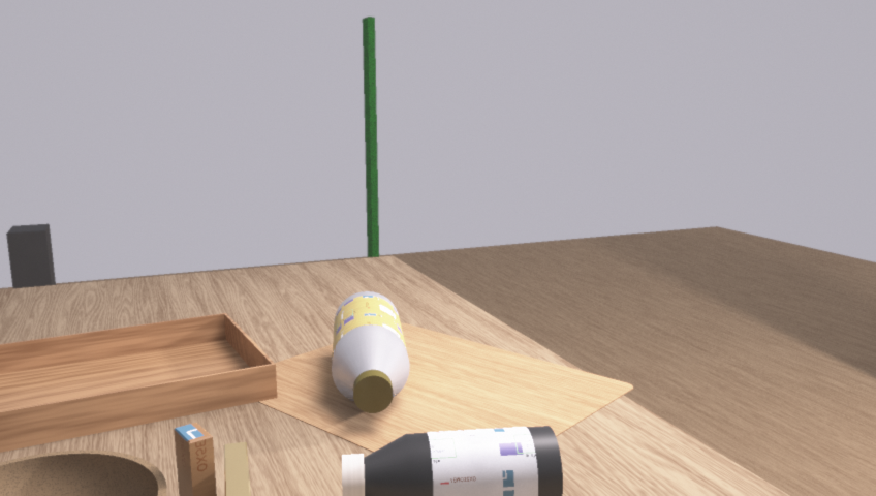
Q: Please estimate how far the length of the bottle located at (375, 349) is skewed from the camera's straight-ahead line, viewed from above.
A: Approximately 7 deg.
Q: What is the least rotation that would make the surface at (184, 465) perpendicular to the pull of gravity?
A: Approximately 90 deg.
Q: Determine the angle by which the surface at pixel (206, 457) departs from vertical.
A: Approximately 0 deg.
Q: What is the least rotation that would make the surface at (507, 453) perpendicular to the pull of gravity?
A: Approximately 39 deg.
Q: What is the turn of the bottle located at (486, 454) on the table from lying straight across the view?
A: Approximately 7 deg.
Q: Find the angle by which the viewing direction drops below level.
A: Approximately 12 deg.
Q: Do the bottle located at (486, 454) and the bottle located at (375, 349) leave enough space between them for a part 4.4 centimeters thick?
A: Yes.
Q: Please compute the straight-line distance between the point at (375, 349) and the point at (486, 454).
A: Approximately 17.6 centimeters.
